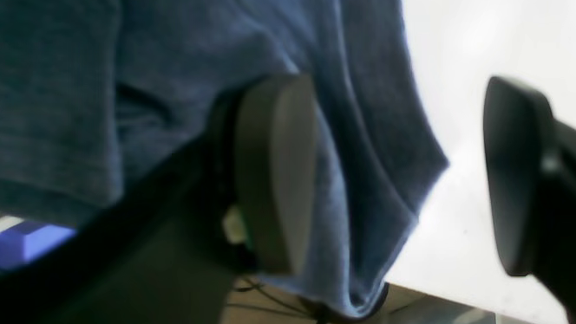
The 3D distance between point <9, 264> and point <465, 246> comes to 345 mm.
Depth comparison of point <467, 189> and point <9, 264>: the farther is point <9, 264>.
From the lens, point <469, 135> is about 161 mm away.
